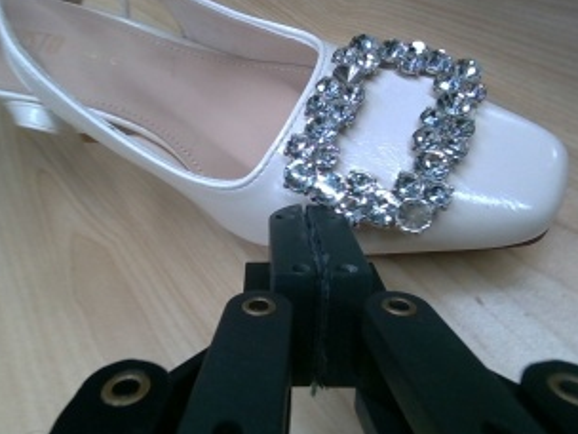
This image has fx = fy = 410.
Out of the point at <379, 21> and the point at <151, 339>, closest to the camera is the point at <151, 339>.
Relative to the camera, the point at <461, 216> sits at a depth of 10.3 cm.
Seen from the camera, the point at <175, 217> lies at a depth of 17.2 cm.
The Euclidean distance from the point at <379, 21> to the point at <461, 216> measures 11.8 cm.
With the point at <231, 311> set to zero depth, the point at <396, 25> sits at 11.0 cm.
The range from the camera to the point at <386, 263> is 13.3 cm.
